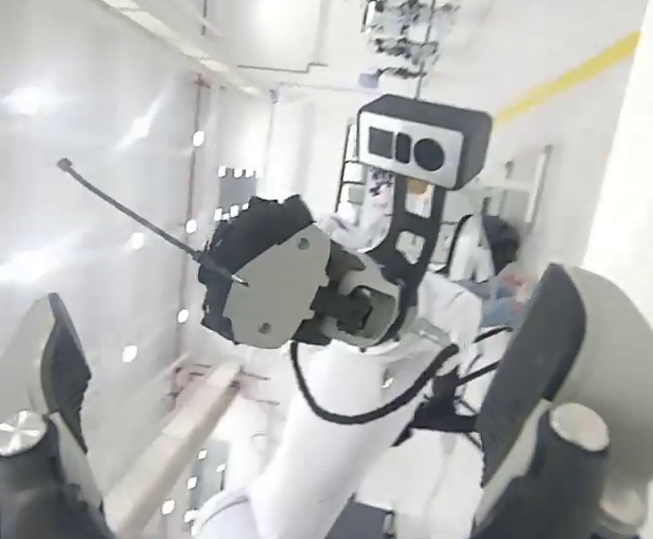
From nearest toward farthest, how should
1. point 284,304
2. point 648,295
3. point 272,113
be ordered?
point 284,304 < point 648,295 < point 272,113

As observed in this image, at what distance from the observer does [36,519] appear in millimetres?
65

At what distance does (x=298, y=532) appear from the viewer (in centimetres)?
42.2

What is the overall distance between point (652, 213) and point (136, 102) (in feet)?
22.139

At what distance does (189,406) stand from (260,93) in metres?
5.075

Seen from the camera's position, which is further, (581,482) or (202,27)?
(202,27)

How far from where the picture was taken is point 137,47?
237.32 inches

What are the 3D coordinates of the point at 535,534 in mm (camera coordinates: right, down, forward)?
(28, 36, 66)

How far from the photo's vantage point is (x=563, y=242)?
222.8 centimetres

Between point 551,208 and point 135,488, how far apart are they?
594.2cm

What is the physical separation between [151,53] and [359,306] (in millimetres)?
7264

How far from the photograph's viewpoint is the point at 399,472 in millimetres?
4388

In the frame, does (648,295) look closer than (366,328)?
No

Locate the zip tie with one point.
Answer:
(121,210)

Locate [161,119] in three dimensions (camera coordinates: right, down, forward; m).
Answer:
(-2.481, -2.224, 6.637)

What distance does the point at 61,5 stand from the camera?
4854 millimetres

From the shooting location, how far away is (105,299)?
5741 mm

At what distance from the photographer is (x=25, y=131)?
14.939ft
